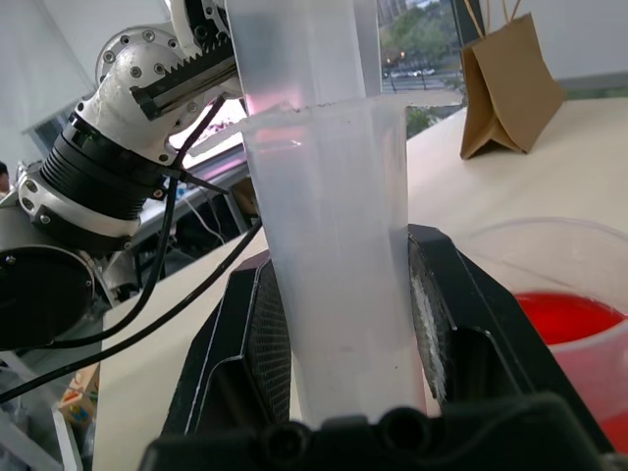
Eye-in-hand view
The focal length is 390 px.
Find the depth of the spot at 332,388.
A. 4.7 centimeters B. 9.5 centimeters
B
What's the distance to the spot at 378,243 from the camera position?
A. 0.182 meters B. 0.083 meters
B
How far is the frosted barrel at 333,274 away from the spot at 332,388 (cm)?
3.1 centimeters.
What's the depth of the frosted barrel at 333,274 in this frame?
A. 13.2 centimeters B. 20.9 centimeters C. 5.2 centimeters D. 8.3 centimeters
D
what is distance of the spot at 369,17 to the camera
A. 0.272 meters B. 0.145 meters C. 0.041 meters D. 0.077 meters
D
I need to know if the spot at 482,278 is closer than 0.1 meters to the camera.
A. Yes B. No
A
